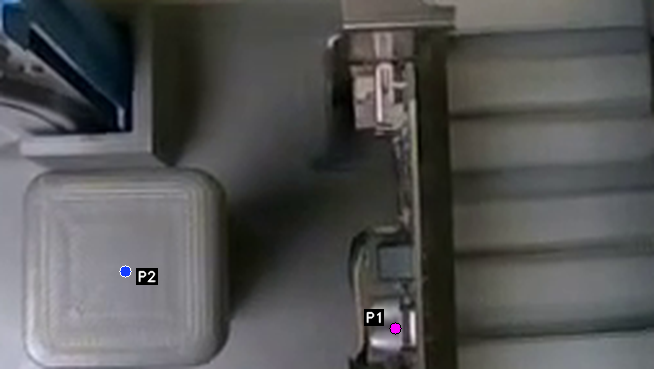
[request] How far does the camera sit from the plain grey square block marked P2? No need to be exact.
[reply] 0.15 meters
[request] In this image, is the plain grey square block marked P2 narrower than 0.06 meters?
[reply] yes
